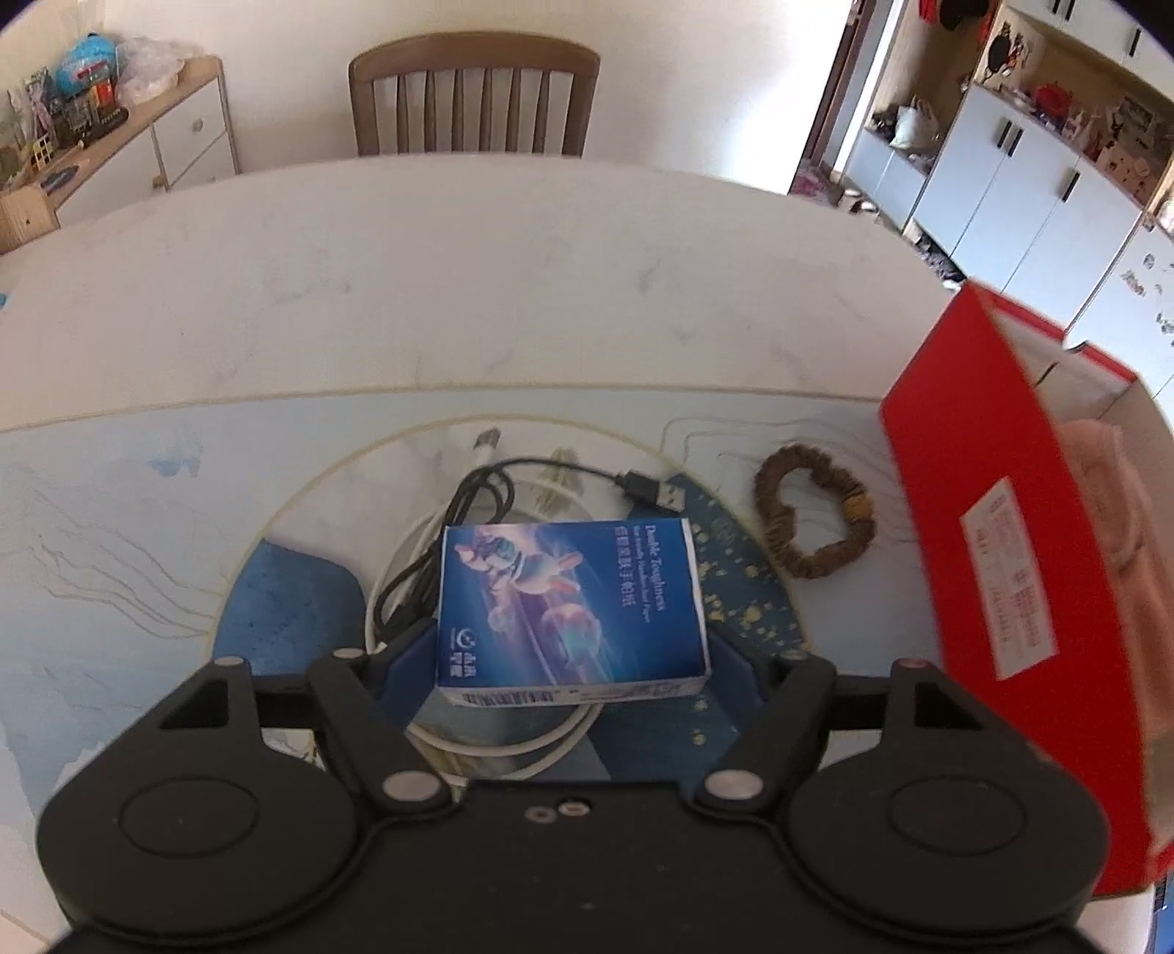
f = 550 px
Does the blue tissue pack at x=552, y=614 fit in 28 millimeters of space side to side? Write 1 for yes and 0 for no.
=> 0
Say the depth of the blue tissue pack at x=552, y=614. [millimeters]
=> Maybe 134 millimeters.
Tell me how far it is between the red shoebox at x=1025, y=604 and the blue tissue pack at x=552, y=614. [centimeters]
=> roughly 19 centimeters
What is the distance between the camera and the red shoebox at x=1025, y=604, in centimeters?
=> It's about 16 centimeters away.
